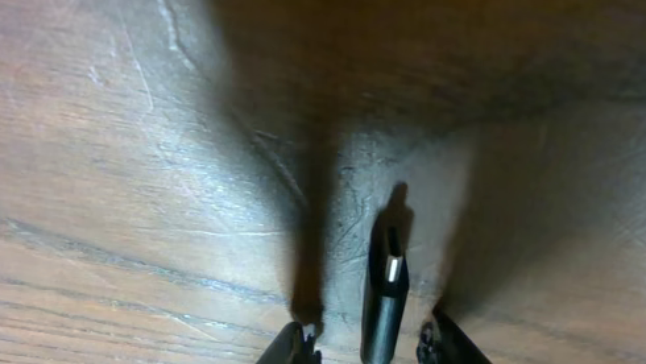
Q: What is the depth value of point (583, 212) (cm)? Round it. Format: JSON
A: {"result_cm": 7}
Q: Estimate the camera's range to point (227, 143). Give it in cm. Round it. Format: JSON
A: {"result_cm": 6}
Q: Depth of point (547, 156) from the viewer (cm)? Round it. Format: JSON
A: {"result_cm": 6}
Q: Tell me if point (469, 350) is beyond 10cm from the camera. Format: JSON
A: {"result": false}
